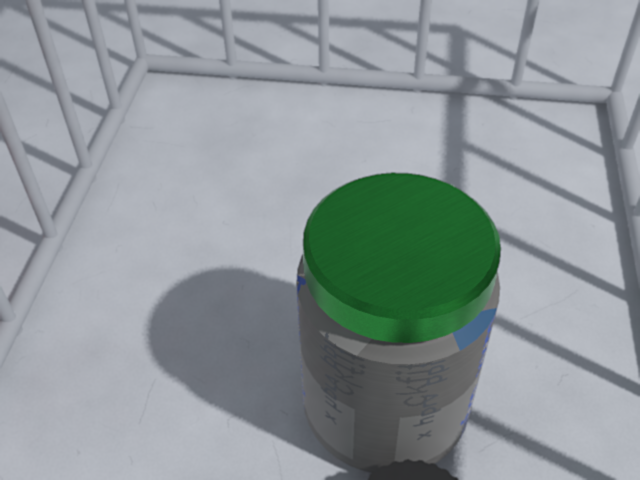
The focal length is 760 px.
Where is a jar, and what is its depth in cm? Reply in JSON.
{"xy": [394, 316], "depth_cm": 20.8}
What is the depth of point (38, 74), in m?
0.448
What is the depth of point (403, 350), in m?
0.219
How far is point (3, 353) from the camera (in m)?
0.308
